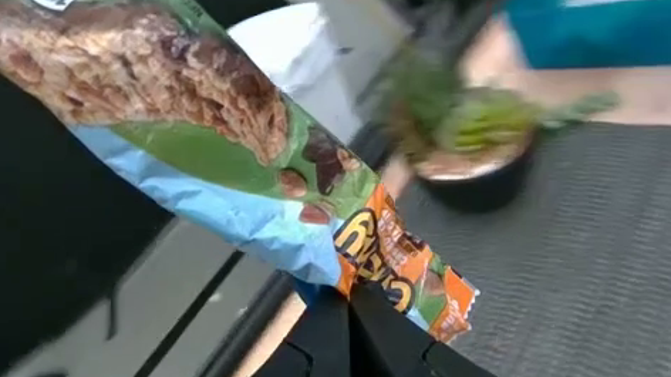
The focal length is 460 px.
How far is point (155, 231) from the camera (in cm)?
214.3
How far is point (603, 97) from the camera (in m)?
0.384
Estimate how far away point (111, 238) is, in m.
2.031
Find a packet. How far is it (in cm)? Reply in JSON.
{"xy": [86, 24], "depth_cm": 8.5}
